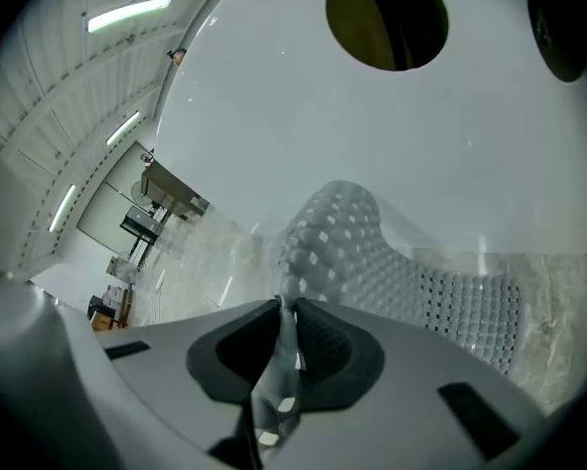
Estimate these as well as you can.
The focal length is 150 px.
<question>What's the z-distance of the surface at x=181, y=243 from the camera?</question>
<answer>roughly 1.468 m</answer>
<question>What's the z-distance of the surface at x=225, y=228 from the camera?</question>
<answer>roughly 0.999 m</answer>
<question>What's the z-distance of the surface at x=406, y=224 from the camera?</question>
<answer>roughly 0.259 m</answer>
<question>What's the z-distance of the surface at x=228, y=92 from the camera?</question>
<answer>roughly 0.138 m</answer>
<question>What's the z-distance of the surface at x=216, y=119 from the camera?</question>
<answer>roughly 0.184 m</answer>
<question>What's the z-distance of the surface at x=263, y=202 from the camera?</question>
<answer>roughly 0.394 m</answer>
